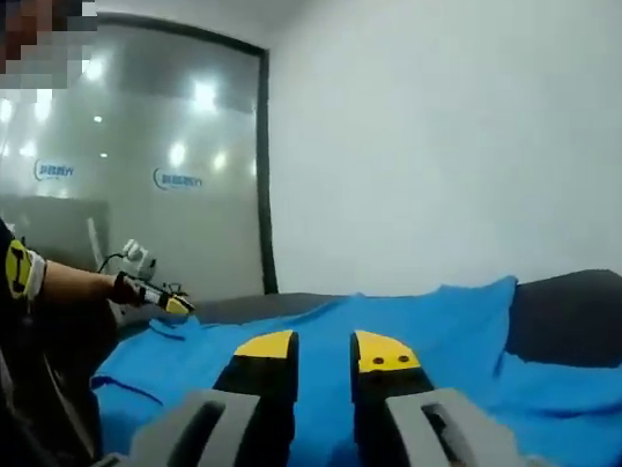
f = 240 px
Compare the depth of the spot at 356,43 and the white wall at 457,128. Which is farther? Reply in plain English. The spot at 356,43 is farther.
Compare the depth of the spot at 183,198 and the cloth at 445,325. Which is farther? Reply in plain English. The spot at 183,198 is farther.
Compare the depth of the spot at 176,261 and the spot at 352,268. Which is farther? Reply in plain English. The spot at 176,261 is farther.
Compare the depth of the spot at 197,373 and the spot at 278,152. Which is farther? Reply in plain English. The spot at 278,152 is farther.
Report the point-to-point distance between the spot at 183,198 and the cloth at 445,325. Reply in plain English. 107.8 centimeters or so.
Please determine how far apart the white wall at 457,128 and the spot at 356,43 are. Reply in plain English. Looks like 59.8 centimeters.
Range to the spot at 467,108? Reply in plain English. It's roughly 48.2 centimeters from the lens.
